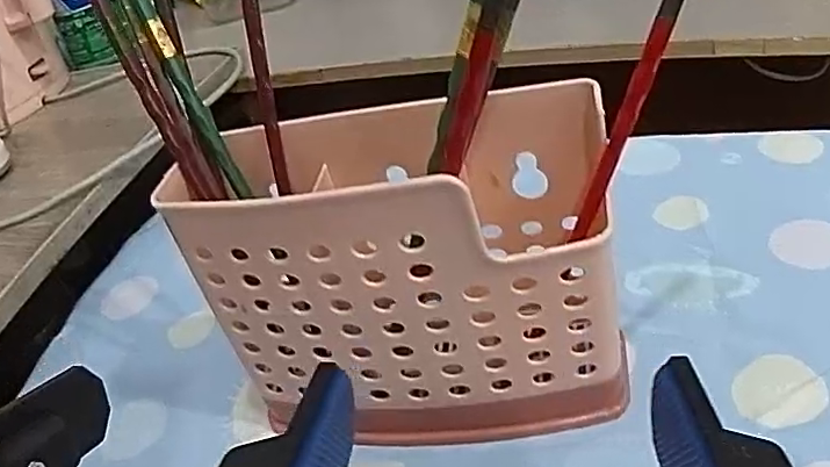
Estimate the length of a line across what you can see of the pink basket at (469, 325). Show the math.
Physical size: about 15.9 cm
Edges: (371, 109), (417, 442)
Apparent size = sqrt((417 - 371)^2 + (442 - 109)^2) = 336 px
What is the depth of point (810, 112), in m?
0.709
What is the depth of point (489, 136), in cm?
31.2
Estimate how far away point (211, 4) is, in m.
0.821
